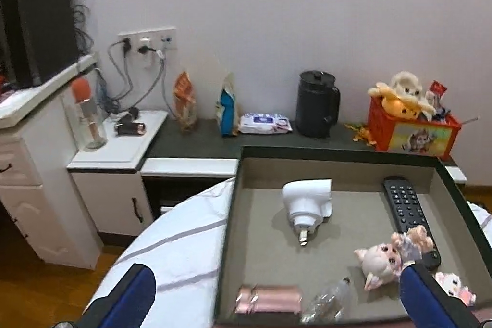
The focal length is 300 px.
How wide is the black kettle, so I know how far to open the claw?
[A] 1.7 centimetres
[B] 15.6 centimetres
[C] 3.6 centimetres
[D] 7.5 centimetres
B
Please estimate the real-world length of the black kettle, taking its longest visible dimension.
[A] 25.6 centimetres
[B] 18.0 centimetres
A
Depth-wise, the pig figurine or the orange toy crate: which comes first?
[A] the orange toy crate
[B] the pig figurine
B
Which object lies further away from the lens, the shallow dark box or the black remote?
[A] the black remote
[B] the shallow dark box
A
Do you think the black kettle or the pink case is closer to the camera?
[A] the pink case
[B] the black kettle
A
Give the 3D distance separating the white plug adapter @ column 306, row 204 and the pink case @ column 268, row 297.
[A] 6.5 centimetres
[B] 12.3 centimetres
B
